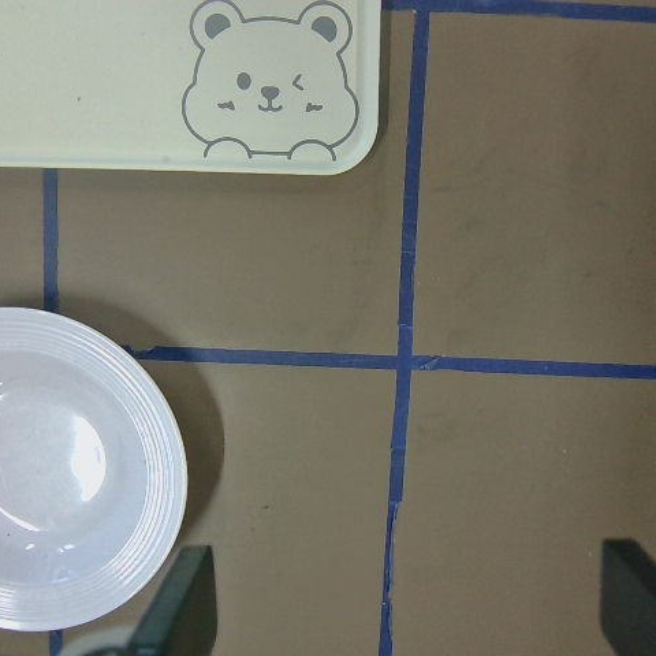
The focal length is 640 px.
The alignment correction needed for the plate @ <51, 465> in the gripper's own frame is 228mm to the left and 70mm down.
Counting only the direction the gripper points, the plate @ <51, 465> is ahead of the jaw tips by 280mm.
